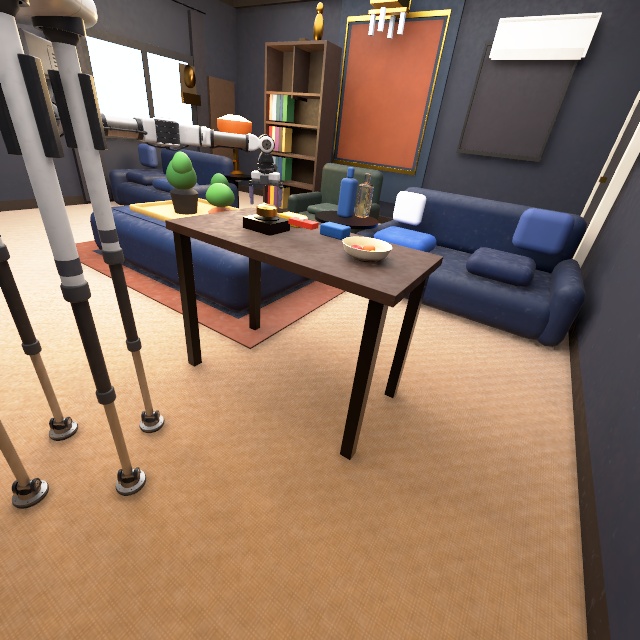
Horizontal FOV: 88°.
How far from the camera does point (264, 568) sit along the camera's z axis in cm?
101.8

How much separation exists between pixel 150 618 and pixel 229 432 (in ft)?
2.120

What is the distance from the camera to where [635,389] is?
1.241 m

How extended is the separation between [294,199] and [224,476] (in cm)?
364.3

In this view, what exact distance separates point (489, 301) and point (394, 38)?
4.155m

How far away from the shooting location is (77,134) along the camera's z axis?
34.34 inches

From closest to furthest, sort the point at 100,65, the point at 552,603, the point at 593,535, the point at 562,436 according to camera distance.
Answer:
the point at 552,603 < the point at 593,535 < the point at 562,436 < the point at 100,65

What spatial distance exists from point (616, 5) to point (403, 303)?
385.0 centimetres

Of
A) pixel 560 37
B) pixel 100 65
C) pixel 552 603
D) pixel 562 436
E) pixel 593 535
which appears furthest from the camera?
pixel 100 65

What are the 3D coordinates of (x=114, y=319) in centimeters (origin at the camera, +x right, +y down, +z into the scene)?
(-133.9, -0.3, 215.5)

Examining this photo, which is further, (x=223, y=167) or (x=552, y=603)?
(x=223, y=167)

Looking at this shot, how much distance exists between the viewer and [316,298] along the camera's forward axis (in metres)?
2.692

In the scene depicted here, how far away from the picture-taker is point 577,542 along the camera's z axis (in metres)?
1.184

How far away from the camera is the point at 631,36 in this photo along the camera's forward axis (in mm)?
3370

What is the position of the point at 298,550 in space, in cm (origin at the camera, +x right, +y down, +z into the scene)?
(-7.0, 74.7, 107.1)

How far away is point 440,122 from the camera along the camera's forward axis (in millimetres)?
4544

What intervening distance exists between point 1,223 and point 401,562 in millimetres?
4859

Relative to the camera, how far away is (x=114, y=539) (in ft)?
3.433

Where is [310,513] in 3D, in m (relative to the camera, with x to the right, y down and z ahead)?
(-0.034, 0.690, 1.179)

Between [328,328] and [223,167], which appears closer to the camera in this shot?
[328,328]

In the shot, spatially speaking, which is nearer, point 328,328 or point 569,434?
point 569,434

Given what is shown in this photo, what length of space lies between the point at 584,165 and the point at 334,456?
463.6cm

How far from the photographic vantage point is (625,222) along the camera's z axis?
2288 millimetres
